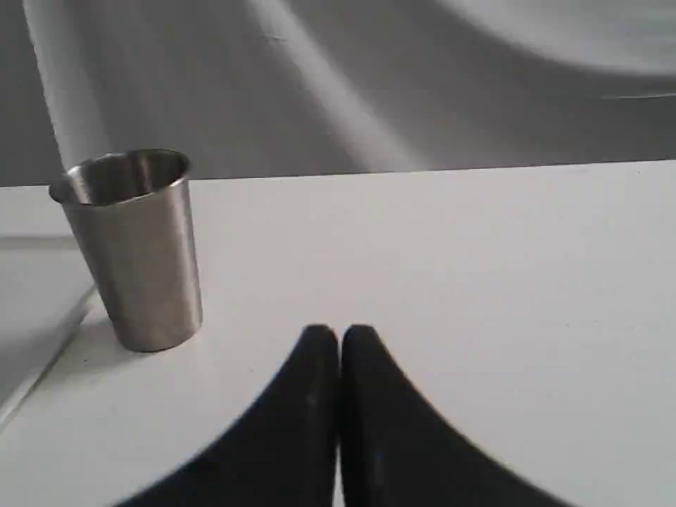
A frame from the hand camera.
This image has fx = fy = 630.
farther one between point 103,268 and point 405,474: Point 103,268
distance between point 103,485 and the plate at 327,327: Not in this picture
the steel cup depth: 39.7cm
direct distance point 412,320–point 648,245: 22.3cm
